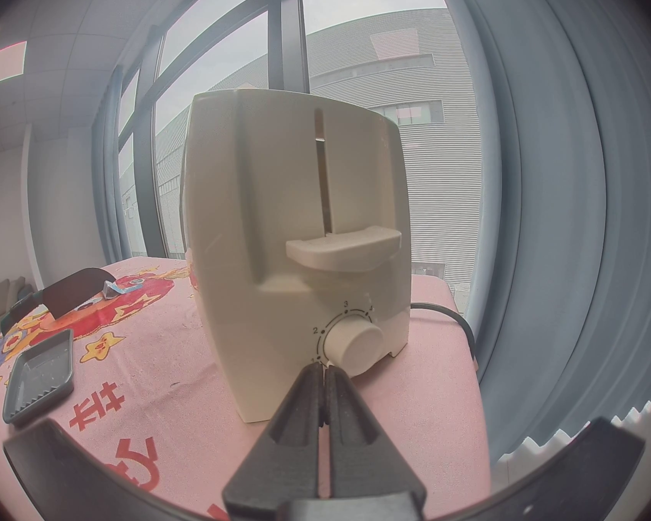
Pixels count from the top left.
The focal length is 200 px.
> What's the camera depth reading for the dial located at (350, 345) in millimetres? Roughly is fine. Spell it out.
eighty-eight millimetres
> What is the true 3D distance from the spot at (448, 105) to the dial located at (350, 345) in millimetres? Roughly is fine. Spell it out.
seven hundred one millimetres
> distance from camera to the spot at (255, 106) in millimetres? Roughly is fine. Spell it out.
sixty-six millimetres
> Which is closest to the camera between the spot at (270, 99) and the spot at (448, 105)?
the spot at (270, 99)
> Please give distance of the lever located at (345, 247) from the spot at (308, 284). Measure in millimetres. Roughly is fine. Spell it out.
twenty-five millimetres
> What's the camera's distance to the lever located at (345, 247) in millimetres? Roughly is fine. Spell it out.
seventy-five millimetres
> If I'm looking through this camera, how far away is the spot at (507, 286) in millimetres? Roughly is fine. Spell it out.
three hundred thirty-nine millimetres
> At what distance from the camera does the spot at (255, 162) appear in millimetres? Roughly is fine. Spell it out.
seventy-one millimetres
